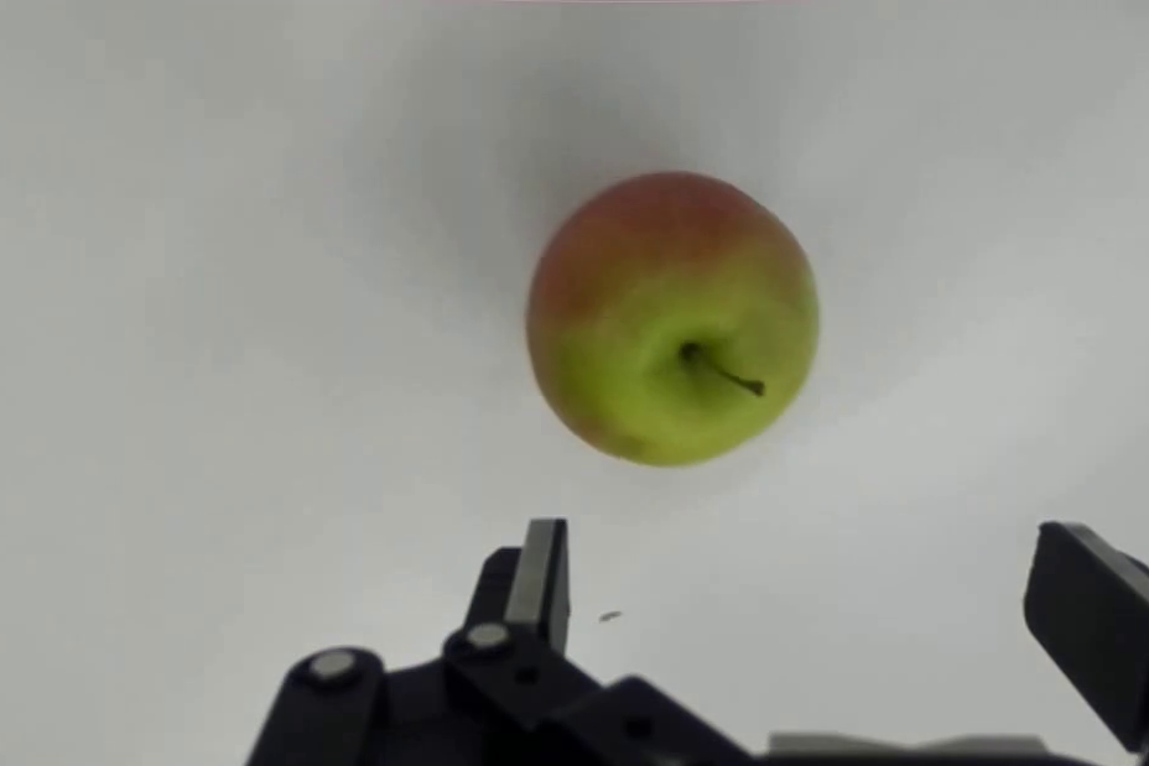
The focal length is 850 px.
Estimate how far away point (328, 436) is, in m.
0.235
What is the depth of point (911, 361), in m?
0.258
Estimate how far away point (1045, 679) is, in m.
0.339
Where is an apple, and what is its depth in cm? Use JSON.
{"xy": [670, 317], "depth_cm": 16.9}
